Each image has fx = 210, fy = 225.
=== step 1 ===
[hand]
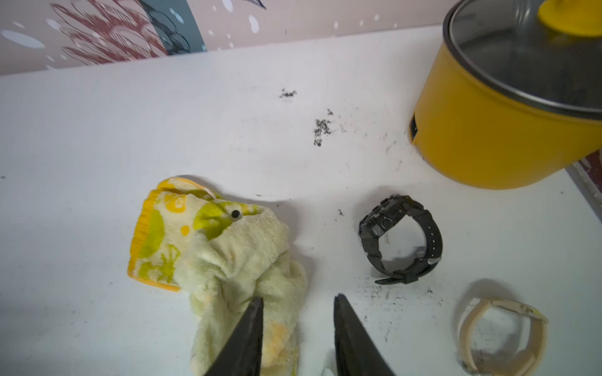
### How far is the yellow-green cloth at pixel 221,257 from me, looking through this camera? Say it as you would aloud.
Eighteen centimetres.

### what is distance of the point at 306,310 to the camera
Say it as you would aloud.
Twenty-one centimetres.

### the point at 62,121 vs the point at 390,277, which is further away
The point at 62,121.

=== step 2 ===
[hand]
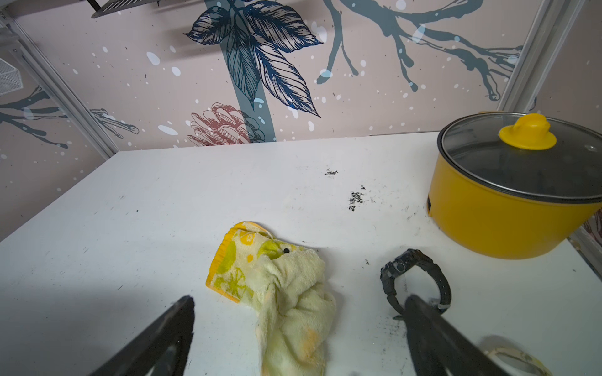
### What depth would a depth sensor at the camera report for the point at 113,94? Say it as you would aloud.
Sixty-five centimetres.

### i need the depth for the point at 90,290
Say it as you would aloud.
Thirty-seven centimetres.

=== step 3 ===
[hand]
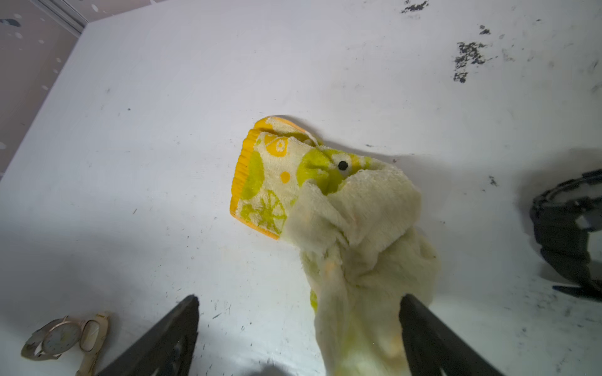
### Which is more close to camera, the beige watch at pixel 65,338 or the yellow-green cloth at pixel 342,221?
The yellow-green cloth.

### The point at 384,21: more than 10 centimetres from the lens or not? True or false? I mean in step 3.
True.

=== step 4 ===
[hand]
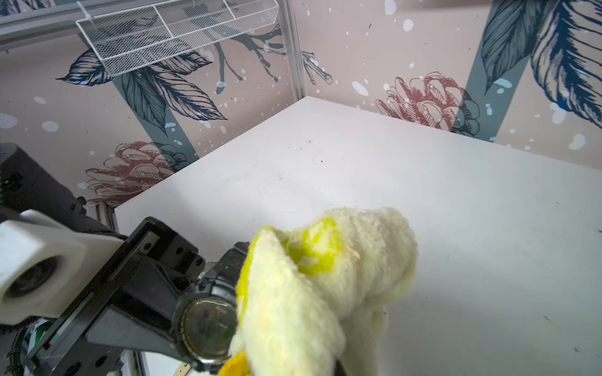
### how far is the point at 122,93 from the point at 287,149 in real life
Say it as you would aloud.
Forty-three centimetres.

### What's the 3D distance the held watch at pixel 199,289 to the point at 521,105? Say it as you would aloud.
Sixty-three centimetres.

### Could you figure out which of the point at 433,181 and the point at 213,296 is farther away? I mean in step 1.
The point at 433,181.

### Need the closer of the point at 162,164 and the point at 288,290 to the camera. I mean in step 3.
The point at 288,290.

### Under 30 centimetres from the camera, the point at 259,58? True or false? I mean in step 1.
False.

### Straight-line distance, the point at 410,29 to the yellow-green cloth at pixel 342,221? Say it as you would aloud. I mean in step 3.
Twenty-four centimetres.

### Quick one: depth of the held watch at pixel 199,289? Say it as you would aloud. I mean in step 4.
Twelve centimetres.

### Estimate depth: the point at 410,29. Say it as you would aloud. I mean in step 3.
Twenty-four centimetres.

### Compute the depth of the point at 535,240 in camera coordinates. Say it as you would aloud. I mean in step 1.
Twenty-two centimetres.

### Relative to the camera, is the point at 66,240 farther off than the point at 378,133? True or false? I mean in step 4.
False.

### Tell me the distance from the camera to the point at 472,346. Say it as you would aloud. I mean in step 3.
Fifteen centimetres.

